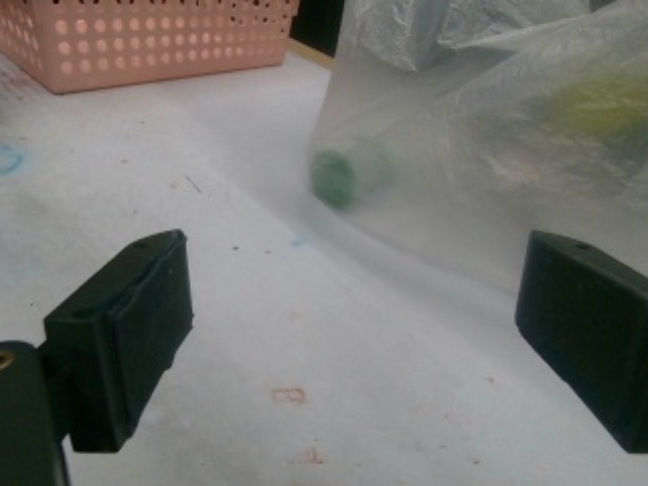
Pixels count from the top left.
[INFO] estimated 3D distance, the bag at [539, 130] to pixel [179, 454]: 22 cm.
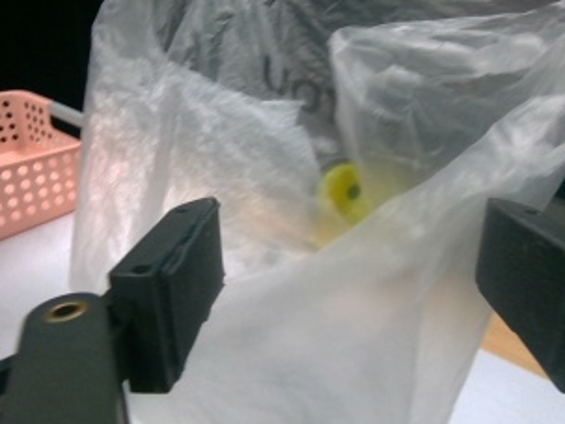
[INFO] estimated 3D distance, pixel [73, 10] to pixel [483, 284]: 154 cm.
